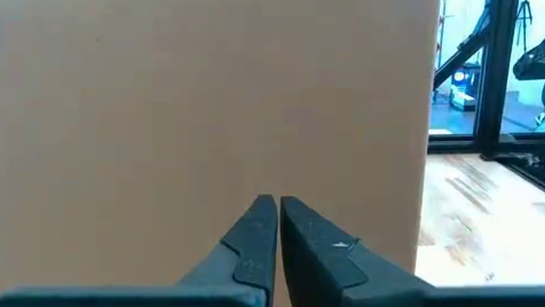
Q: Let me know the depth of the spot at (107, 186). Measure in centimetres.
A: 16.9 centimetres
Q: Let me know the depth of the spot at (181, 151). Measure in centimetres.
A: 15.5 centimetres
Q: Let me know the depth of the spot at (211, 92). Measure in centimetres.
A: 14.8 centimetres
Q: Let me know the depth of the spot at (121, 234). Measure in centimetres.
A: 17.6 centimetres
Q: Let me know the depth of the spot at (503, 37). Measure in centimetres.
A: 68.4 centimetres
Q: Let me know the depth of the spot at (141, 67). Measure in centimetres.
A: 14.8 centimetres
